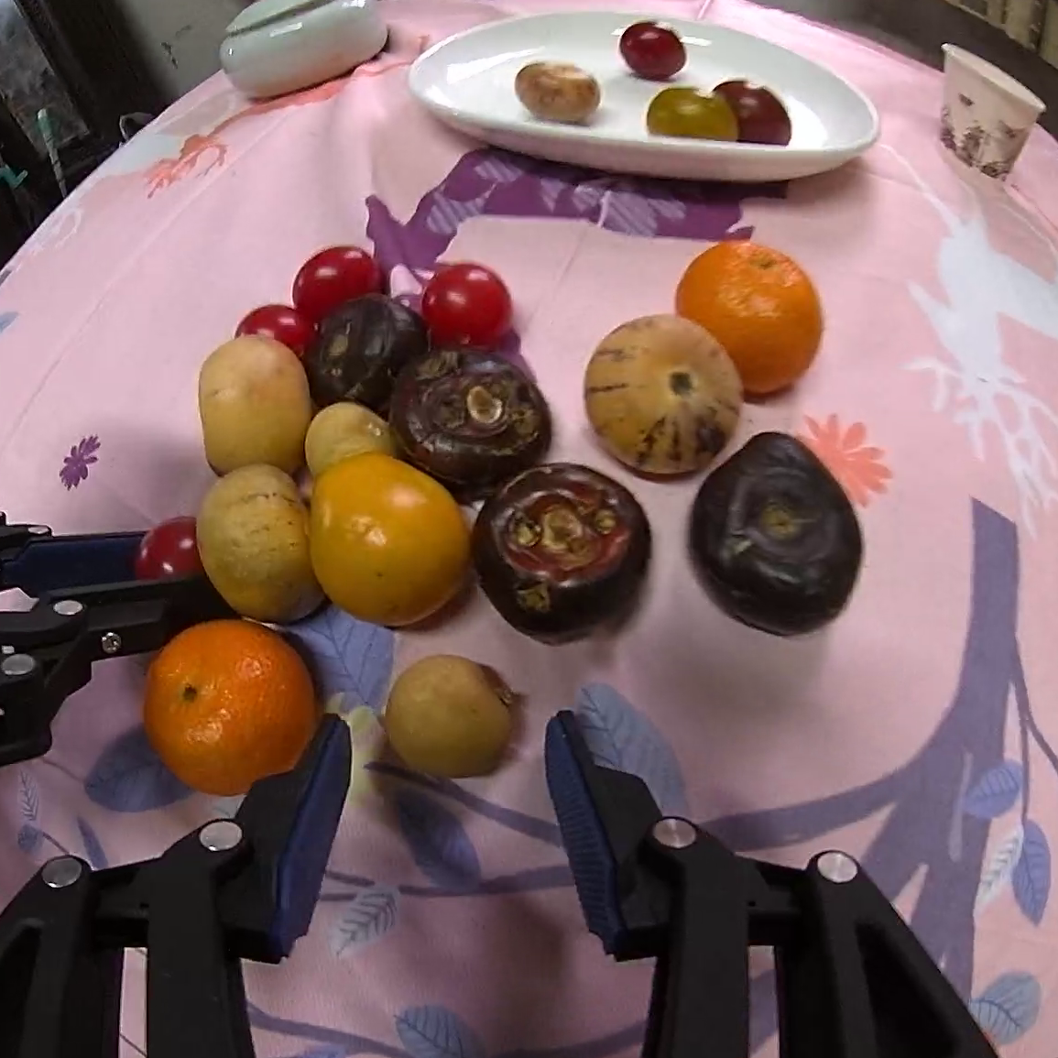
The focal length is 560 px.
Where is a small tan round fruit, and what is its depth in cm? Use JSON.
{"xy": [449, 721], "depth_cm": 11.7}
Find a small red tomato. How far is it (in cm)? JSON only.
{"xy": [464, 303], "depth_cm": 15.4}
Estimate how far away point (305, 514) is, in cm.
13.5
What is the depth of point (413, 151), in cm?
22.2
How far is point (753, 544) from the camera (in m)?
0.115
